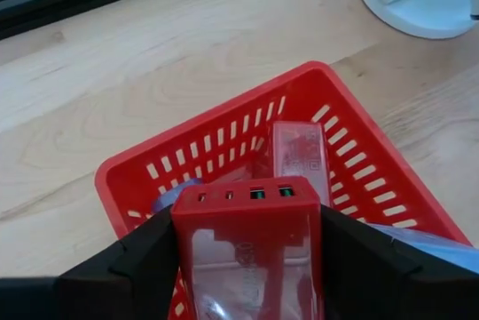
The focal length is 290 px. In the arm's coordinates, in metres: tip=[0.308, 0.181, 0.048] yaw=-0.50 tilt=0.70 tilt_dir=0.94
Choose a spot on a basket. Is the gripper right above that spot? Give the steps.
Basket: at (357, 169)
Spot straight below the gripper: (243, 213)
Gap right in the image ≈ 0.057 m
Gap up in the image ≈ 0.023 m
Image right, in the arm's axes = (cos(yaw), sin(yaw)) = (cos(-0.50), sin(-0.50)) = (0.878, -0.479)
Image up, in the arm's axes = (-sin(yaw), cos(yaw)) = (0.479, 0.878)
Move = gap right · image right + gap up · image up = 0.057 · (0.878, -0.479) + 0.023 · (0.479, 0.878) = (0.061, -0.007) m
Target = tip + move = (0.308, 0.181) + (0.061, -0.007) = (0.369, 0.174) m
Length of the move = √(0.061² + (-0.007)²) = 0.061 m
Lined up (within 0.02 m)? 0.061 ≥ 0.02, so no
